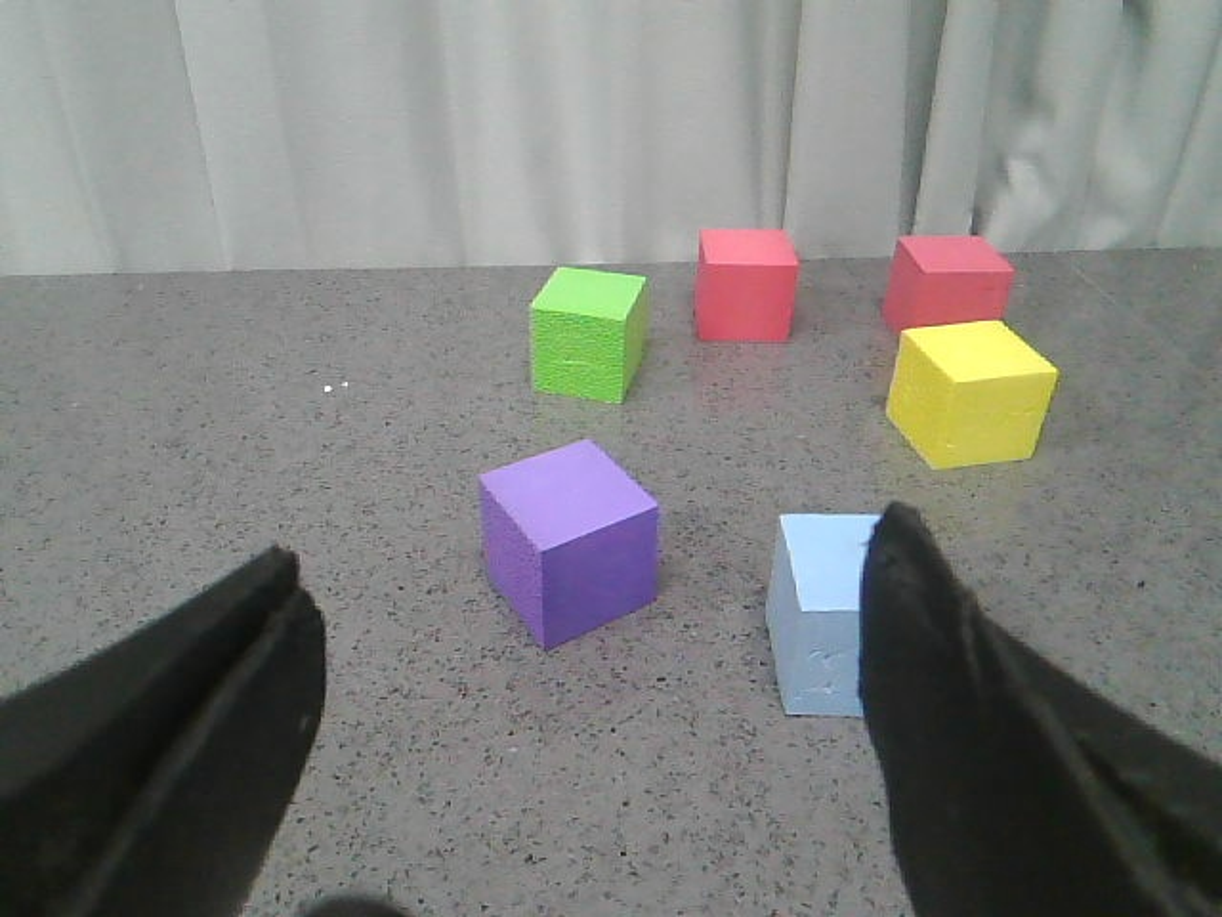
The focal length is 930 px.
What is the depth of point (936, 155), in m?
0.735
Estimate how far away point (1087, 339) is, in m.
0.666
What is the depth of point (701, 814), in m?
0.350
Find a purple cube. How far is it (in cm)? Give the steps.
Position in the image: (569, 524)
Edge pixels: (542, 453), (603, 624)
Apparent size = sqrt((603 - 542)^2 + (624 - 453)^2) = 182 px
Physical size ≈ 8.2 cm
Distance = focal length * physical size / apparent size = 930 * 8.2 / 182 = 41.9 cm
